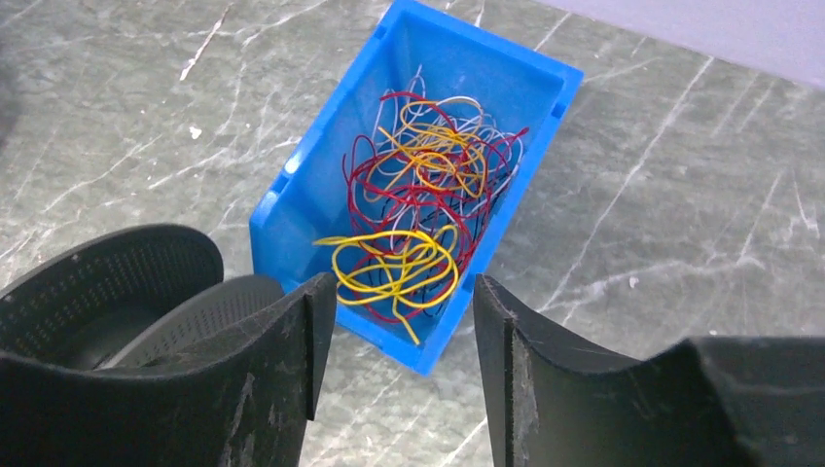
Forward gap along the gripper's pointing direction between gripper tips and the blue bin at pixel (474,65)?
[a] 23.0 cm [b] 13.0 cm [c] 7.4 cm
[a] 23.0 cm
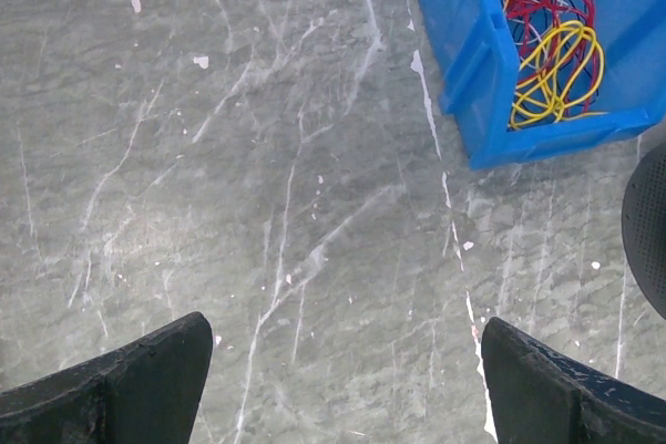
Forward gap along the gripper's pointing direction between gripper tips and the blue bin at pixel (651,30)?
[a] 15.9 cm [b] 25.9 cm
[b] 25.9 cm
